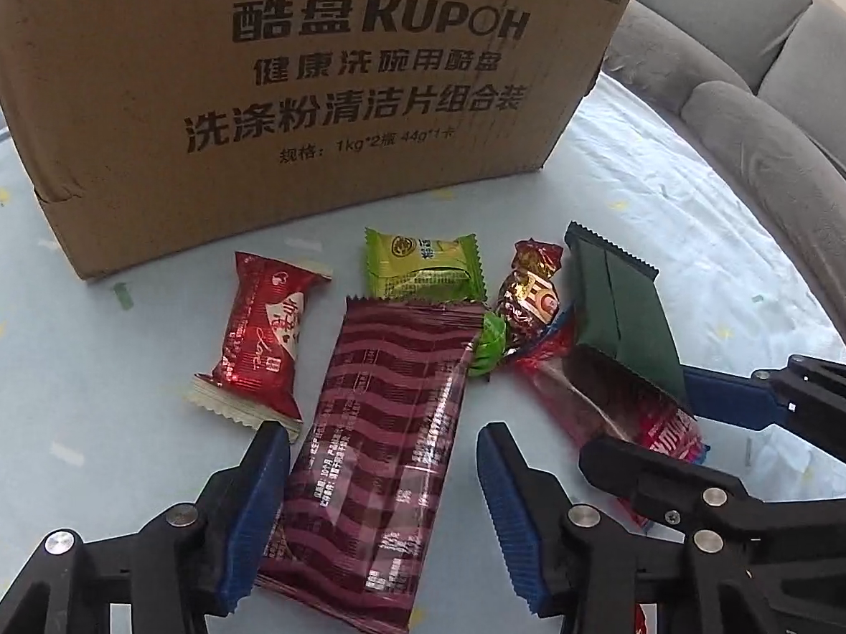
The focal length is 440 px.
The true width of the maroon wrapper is 3.9 cm.
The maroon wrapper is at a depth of 10.8 cm.
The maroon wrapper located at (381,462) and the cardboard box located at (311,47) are 11.6 cm apart.
